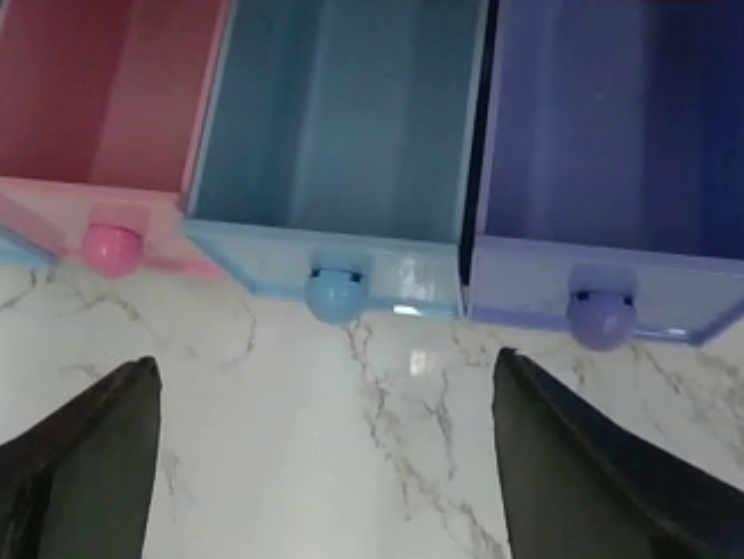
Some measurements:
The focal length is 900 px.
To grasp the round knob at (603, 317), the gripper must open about 1.7 cm.
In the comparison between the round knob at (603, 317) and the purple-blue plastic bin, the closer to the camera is the round knob.
